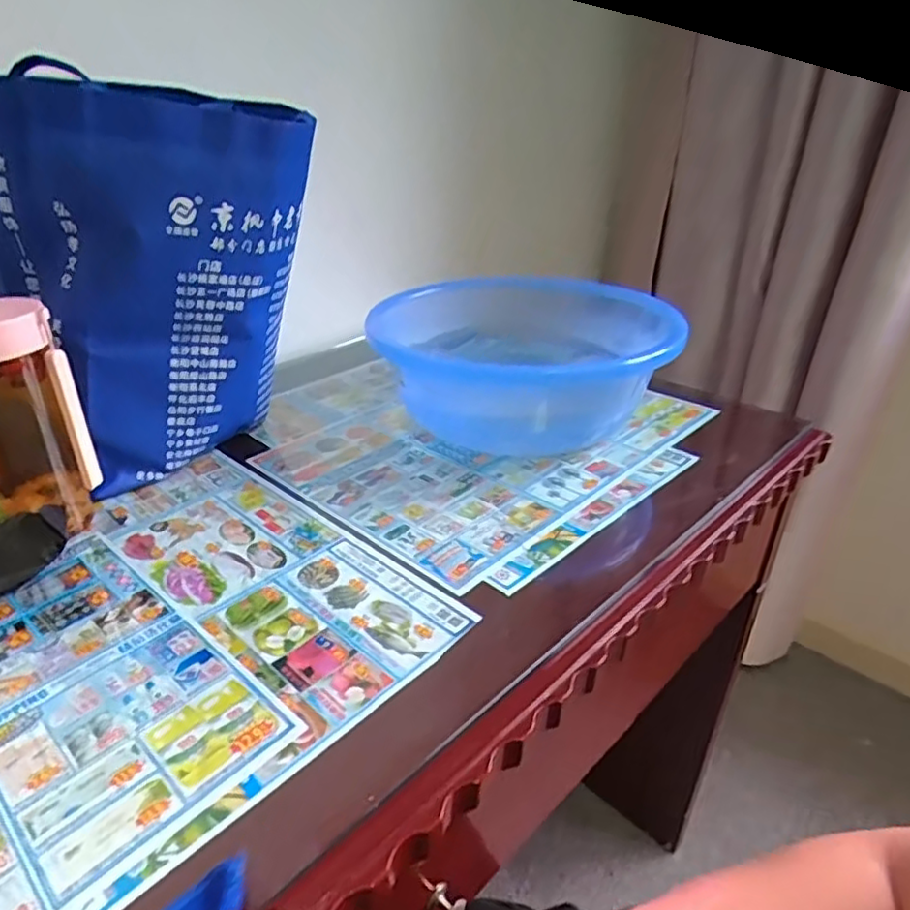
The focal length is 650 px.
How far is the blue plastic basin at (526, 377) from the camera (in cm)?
68.1
